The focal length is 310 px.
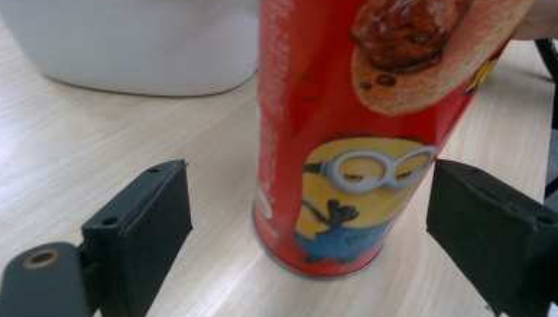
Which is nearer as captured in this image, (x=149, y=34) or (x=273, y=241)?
(x=273, y=241)

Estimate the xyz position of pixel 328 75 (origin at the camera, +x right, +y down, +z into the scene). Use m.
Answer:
(0.012, -0.020, 0.075)

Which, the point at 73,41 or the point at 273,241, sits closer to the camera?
the point at 273,241

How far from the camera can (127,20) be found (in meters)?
0.181

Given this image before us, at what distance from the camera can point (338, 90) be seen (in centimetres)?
7.7

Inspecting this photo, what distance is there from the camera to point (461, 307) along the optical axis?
0.140m

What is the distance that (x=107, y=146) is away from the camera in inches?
7.48

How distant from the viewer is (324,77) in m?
0.076

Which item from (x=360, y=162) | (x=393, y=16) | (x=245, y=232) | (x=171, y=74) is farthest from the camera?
(x=171, y=74)

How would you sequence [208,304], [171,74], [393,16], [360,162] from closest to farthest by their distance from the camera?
[393,16]
[360,162]
[208,304]
[171,74]

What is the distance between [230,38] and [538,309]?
0.638ft

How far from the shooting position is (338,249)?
12.5cm

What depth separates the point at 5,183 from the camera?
0.547 ft

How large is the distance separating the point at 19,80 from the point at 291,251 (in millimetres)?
237

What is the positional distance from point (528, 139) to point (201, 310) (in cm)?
25.0

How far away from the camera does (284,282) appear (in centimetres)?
14.2

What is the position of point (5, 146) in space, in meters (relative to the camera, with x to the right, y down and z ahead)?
(-0.160, -0.007, 0.184)

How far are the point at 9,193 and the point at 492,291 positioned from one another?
210 millimetres

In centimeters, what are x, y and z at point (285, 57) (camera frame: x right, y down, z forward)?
(0.2, -2.6, 8.0)

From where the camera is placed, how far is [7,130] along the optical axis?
0.192 meters

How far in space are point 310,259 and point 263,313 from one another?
0.097ft

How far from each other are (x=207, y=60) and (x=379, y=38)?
0.160 m

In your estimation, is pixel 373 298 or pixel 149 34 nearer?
pixel 373 298
